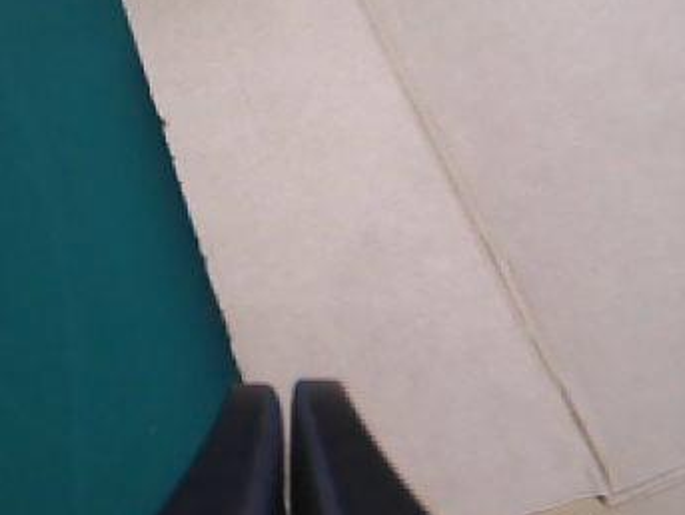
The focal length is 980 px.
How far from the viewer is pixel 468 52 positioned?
0.37 meters

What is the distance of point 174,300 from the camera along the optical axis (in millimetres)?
365

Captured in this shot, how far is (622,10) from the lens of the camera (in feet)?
1.20

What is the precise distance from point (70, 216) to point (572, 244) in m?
0.19

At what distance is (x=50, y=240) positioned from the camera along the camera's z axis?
0.39m

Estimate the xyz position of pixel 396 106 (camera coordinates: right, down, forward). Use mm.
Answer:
(20, -57, 370)

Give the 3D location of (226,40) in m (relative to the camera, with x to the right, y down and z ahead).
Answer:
(-0.048, -0.089, 0.400)

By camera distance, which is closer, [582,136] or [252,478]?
[252,478]

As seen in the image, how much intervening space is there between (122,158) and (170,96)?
0.03m

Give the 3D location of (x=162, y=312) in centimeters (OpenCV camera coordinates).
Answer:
(-6.7, 2.0, 36.4)

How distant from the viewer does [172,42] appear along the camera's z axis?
0.41 m

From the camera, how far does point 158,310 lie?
36.5 centimetres

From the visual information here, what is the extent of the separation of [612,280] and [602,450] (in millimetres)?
55

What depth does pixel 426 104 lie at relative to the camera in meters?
0.37

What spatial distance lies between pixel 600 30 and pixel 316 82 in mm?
106

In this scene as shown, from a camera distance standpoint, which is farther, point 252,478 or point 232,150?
point 232,150

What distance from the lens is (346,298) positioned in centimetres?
34.6

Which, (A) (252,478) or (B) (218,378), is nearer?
(A) (252,478)

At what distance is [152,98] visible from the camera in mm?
398

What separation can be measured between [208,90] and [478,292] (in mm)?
138

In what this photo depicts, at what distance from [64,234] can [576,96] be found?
201 mm
